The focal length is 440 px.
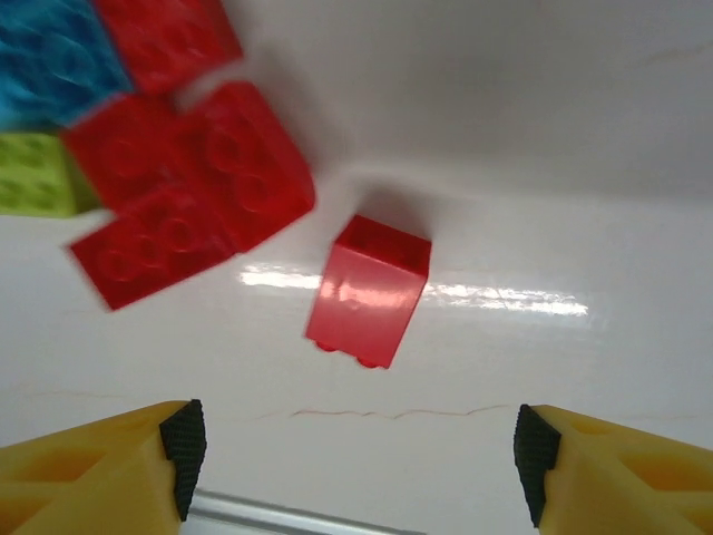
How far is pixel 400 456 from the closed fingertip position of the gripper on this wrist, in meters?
0.125

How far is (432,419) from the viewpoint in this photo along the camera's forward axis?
0.632ft

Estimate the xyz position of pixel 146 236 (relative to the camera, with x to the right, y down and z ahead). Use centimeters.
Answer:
(-7.6, -1.1, 16.0)

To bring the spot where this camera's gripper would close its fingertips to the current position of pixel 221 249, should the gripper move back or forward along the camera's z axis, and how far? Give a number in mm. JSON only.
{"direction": "forward", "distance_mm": 61}

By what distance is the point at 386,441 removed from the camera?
0.665 ft

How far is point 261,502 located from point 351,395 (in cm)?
9.4

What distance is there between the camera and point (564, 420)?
0.080m

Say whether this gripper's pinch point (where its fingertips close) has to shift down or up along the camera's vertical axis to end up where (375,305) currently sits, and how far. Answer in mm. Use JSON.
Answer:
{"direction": "up", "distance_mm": 21}

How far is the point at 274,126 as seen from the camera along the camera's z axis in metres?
0.144

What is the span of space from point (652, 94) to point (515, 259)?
6.5cm

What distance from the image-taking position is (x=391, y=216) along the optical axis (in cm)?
16.2

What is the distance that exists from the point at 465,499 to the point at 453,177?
0.502 feet

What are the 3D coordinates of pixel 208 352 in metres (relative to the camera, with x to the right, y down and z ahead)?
(-0.068, 0.040, 0.203)

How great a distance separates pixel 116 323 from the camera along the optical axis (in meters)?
0.208

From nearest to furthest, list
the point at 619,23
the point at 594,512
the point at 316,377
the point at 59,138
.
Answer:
the point at 594,512 < the point at 619,23 < the point at 59,138 < the point at 316,377

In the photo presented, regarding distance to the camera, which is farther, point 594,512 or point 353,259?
point 353,259

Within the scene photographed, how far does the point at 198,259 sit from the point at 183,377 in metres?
0.082

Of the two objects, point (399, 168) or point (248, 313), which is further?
point (248, 313)

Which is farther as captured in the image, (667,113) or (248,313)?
(248,313)

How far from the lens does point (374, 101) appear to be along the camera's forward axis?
0.148 meters

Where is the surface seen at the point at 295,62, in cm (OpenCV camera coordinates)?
(-2.0, -6.9, 14.8)

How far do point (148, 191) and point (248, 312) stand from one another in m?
0.065

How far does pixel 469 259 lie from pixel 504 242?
14mm

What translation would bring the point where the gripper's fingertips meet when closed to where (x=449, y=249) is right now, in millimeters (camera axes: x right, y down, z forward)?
(34, -40, 68)

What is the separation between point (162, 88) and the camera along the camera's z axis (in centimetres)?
14.4

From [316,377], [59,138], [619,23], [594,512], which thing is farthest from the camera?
[316,377]

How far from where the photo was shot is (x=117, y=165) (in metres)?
0.151
